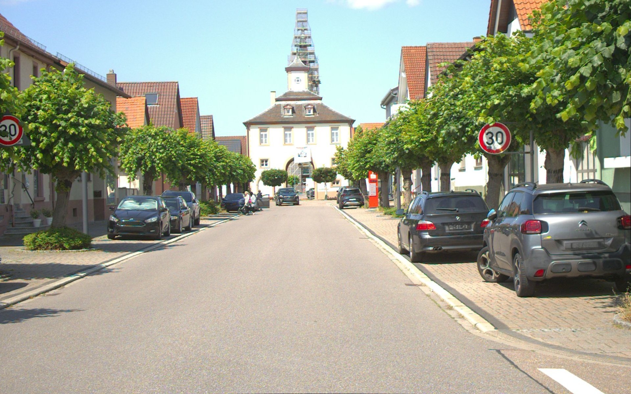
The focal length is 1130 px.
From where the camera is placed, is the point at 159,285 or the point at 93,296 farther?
the point at 159,285

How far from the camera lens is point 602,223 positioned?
1556cm

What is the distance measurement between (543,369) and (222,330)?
3.94m

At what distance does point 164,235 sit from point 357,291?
2076cm

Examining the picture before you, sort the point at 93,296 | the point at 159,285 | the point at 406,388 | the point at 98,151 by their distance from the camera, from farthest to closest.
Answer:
the point at 98,151, the point at 159,285, the point at 93,296, the point at 406,388

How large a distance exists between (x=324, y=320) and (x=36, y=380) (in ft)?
16.5

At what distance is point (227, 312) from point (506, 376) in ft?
19.2

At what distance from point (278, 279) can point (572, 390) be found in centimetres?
1165

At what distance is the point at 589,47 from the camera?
12.5 meters

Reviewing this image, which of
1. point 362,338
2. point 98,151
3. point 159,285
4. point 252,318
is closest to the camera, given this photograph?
point 362,338

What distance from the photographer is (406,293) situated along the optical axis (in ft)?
58.7

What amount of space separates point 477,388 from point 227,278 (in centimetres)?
1197

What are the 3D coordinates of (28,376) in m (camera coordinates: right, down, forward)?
(-2.41, 1.54, 9.52)

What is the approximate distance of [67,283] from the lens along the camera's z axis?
20677 millimetres

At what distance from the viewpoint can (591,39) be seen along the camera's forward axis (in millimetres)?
12314

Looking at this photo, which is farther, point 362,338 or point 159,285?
point 159,285

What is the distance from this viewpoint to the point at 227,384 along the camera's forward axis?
28.8 ft

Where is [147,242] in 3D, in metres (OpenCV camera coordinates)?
(-5.22, 1.55, 35.29)

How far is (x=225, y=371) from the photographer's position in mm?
9608

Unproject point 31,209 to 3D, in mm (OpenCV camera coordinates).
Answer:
(-10125, 607, 40360)

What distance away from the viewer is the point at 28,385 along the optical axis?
909cm

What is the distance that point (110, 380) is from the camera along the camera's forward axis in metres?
9.12
